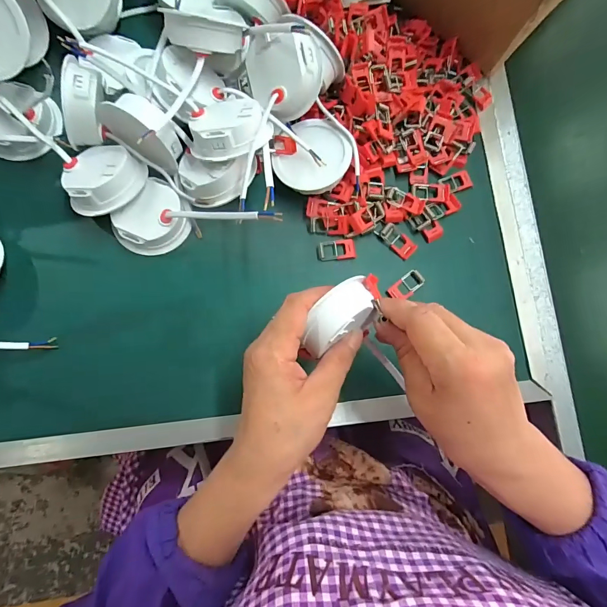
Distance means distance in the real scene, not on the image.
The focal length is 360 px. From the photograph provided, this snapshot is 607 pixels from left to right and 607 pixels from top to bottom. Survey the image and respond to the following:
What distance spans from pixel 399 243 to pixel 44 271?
1.076 feet

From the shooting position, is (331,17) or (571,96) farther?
(571,96)

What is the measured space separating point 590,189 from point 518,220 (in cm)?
34.9

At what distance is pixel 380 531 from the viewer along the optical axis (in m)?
0.248

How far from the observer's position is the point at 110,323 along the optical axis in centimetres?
31.8

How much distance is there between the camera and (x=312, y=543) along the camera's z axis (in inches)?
8.84

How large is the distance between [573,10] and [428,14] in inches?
14.52

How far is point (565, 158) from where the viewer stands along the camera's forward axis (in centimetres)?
61.8

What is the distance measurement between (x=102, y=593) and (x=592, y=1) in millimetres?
891

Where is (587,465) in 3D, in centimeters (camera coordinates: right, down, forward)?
(19.6, 11.2, 24.9)

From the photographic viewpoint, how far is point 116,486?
1.379 feet

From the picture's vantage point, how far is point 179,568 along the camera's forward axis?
21.8 centimetres

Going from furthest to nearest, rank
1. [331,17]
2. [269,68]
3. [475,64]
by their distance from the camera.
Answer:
[475,64]
[331,17]
[269,68]

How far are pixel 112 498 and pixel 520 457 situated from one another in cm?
43.3

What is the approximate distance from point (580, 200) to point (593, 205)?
0.023 m

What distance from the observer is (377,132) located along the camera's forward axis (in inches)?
13.31

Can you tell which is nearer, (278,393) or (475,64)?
(278,393)

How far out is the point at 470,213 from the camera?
36.2cm

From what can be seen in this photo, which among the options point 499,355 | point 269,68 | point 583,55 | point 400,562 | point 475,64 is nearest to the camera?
point 499,355

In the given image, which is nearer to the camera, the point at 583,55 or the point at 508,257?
the point at 508,257

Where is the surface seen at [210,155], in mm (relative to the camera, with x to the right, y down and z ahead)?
(-75, -120, 292)

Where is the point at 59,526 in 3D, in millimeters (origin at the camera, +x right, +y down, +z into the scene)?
(-665, 607, 982)

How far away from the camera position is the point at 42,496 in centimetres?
97.9
